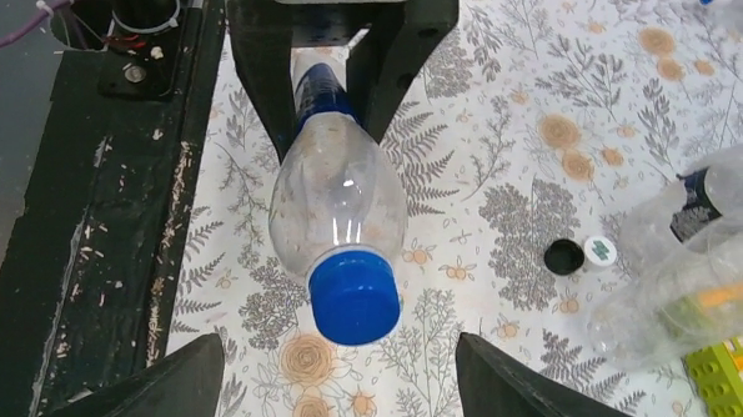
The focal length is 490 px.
1. Sorting detections by x descending, would the white cap seen at (600, 251) come before or after an object sitting exactly at the image centre?
before
2. Swinging the camera left or right: which one points it more away from the white cap seen at (600, 251)?
left
3. On a slide of this picture viewed from its printed side, which way from the black cap seen at (563, 257) is the blue cap seen at (356, 305), left or right?
left
4. Left or right: which direction should I push the black cap seen at (563, 257) to close its gap with the photo's centre line?
left
5. Moving at the same steady speed straight from the camera, which could the gripper reach first, the blue cap seen at (356, 305) or the blue Pepsi label seen at (697, 214)?
the blue cap
6. Splitting the image down the middle, would the left piece hold more or less of the blue Pepsi label seen at (697, 214) than the right piece?
less
